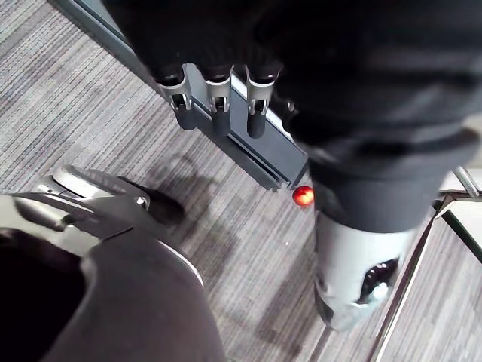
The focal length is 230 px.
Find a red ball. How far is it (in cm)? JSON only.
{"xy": [302, 196], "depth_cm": 63.5}
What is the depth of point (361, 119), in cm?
5.7
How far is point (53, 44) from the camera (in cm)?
49.7
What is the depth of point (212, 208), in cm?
60.6
